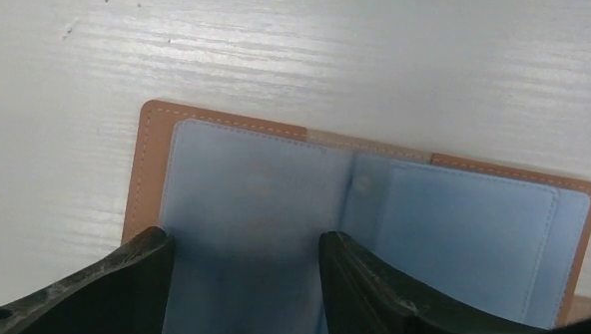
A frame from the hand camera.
(1) How far back from the lens is the spot at (266, 262)? Reply in plain English.
Solution: That's 6.2 inches.
(2) How far back from the lens is the spot at (344, 112)? Reply in plain English.
Solution: That's 6.0 inches.
(3) How far back from the lens is the spot at (450, 64)? Reply in plain English.
Solution: That's 6.0 inches.
(4) How far back from the lens is the spot at (103, 107)? Reply in plain English.
Solution: That's 5.9 inches.
(5) How far back from the lens is the spot at (79, 30)? Reply in plain English.
Solution: That's 5.8 inches.
(6) How far back from the lens is the spot at (283, 303)? Reply in plain English.
Solution: That's 6.2 inches.
(7) is the spot at (583, 85) further away than 10 inches from cam
Return a boolean.
Solution: False
(8) Judging from the image, how far is the spot at (103, 107) from the spot at (344, 112)? Reply in plain English.
Solution: roughly 3.4 inches
